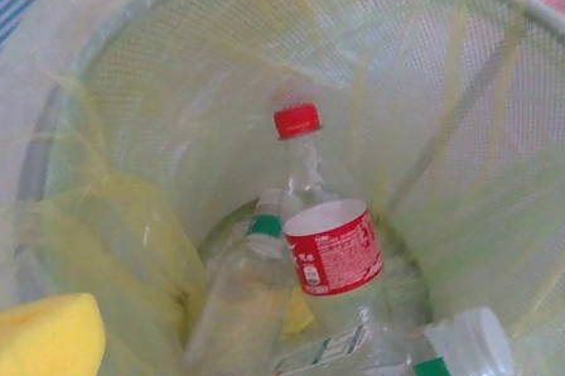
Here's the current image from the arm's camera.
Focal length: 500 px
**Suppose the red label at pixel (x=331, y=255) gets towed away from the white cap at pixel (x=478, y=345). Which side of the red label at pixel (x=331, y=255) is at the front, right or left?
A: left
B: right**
A

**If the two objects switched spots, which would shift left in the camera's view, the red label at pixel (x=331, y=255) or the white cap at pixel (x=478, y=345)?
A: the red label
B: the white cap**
B

